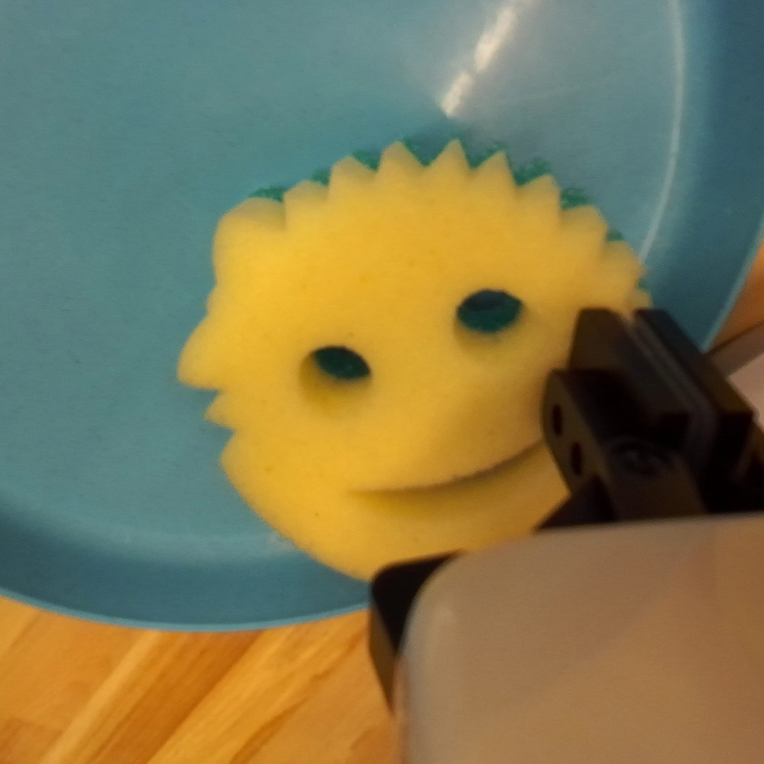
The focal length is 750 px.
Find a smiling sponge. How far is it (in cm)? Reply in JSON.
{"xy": [411, 276], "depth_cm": 15.1}
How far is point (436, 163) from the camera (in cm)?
14.4
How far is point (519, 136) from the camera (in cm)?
19.0
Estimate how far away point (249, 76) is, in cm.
17.3
